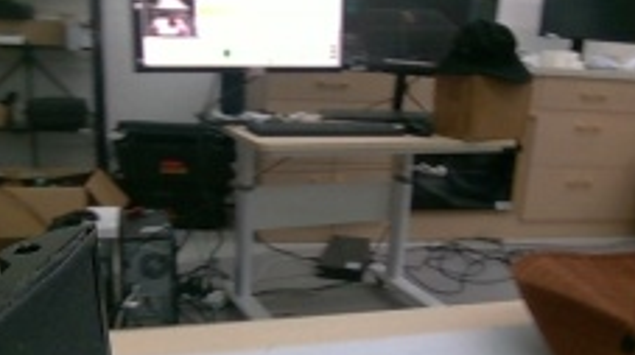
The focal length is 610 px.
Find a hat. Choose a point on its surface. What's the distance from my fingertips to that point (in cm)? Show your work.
Where the fingertips would meet: at (365, 264), depth ≈ 11.4 cm
Hat: at (479, 54), depth ≈ 170.1 cm
Forward = object depth - fingertip depth = 170.1 - 11.4 = 158.7 cm
Right of the fingertips ≈ 45.6 cm
Down from the fingertips ≈ -48.3 cm
Total distance = sqrt(forward^2 + right^2 + down^2) = sqrt(158.7^2 + 45.6^2 + (-48.3)^2) = 172.0 cm
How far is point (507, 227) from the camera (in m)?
3.16
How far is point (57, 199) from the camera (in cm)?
238.9
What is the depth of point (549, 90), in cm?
299.8
